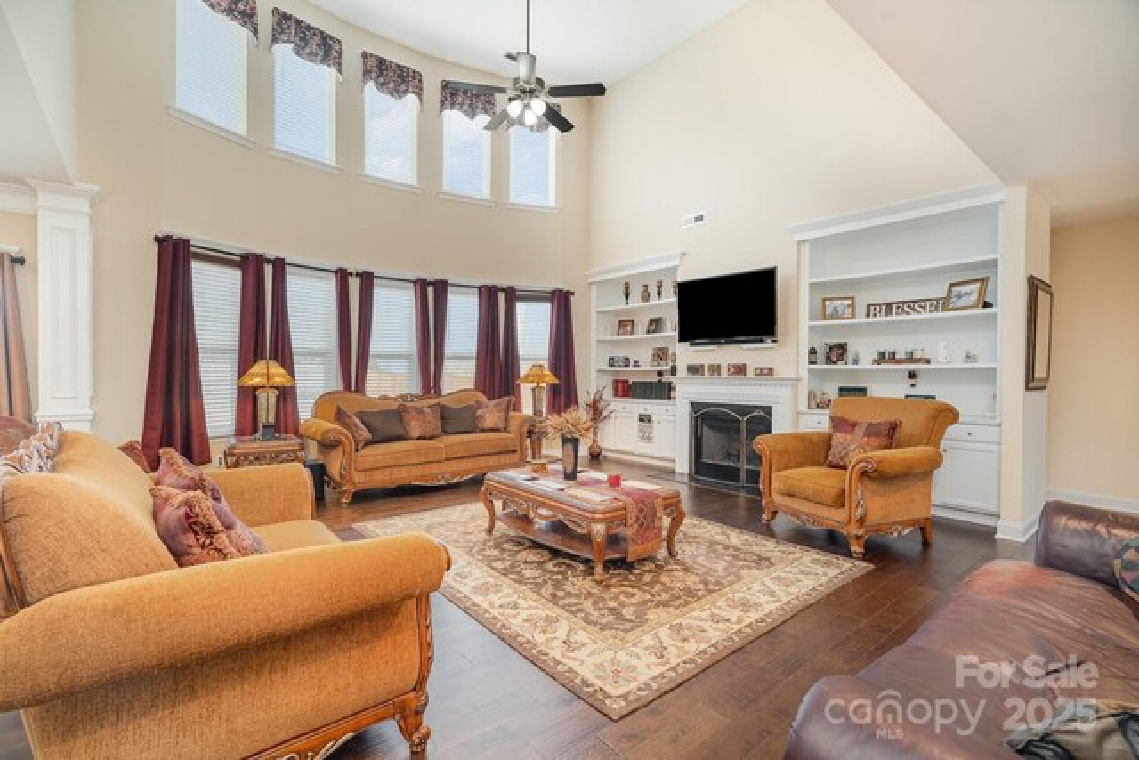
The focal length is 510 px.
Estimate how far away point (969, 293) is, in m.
4.332
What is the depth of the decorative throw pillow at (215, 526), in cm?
149.2
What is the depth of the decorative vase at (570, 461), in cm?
364.6
